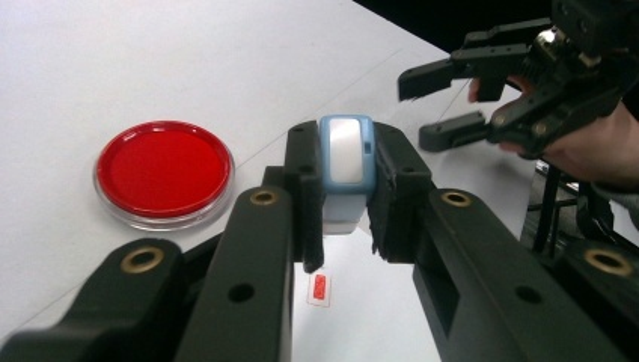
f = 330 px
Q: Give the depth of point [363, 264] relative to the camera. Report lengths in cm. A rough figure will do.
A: 21 cm
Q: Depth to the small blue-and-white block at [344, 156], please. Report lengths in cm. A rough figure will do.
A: 10 cm
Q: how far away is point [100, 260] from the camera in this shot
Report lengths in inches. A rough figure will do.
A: 7 in
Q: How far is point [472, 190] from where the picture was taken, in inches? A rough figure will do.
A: 11 in
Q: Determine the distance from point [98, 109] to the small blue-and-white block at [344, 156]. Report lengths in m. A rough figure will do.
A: 0.21 m
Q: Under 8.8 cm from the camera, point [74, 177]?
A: No
